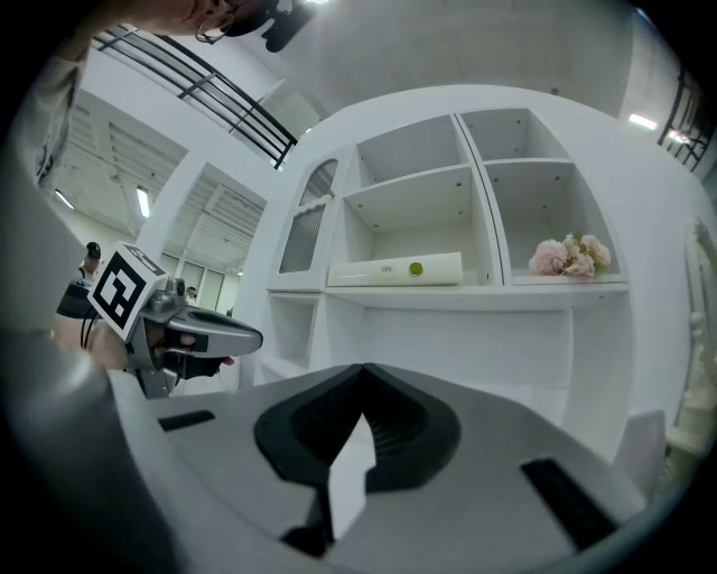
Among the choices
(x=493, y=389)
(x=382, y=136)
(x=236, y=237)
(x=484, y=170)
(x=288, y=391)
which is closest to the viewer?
(x=288, y=391)

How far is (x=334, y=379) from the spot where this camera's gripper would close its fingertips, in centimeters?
2.1

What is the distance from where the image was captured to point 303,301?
1.777ft

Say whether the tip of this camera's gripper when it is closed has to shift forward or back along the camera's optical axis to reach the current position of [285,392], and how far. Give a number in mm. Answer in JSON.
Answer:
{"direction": "back", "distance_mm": 39}

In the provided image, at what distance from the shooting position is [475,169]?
312 mm

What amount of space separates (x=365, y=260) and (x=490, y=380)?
0.562m

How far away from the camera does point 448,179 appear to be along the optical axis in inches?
14.87

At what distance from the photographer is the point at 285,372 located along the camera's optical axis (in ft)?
1.433

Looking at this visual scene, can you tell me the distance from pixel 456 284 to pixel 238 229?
3.106m

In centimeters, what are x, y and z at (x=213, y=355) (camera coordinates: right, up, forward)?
(-14.8, -7.2, 12.9)

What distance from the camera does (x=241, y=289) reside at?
4.278 ft

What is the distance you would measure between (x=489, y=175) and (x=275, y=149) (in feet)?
8.742

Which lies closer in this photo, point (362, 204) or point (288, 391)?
point (288, 391)

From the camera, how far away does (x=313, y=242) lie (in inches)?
20.41

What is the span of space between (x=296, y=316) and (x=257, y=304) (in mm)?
595

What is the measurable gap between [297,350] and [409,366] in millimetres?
458

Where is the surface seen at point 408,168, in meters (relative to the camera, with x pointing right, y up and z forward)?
(0.205, 0.509, 0.656)

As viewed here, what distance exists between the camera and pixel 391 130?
1.659ft

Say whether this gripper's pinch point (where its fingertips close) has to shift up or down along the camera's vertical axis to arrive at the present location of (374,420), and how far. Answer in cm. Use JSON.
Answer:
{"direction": "down", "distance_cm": 3.5}

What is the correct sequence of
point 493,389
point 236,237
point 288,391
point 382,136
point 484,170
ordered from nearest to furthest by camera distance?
1. point 288,391
2. point 484,170
3. point 493,389
4. point 382,136
5. point 236,237

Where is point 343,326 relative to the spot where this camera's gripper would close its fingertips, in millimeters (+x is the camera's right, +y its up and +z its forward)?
(-50, -80, 399)

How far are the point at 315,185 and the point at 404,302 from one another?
57.5 centimetres

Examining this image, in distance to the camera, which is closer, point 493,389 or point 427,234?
point 493,389

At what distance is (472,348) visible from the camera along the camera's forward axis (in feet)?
1.374

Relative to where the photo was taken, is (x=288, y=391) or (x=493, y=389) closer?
(x=288, y=391)

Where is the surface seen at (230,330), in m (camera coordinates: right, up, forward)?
(-0.138, -0.049, 0.148)

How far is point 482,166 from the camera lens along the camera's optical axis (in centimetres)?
30.4
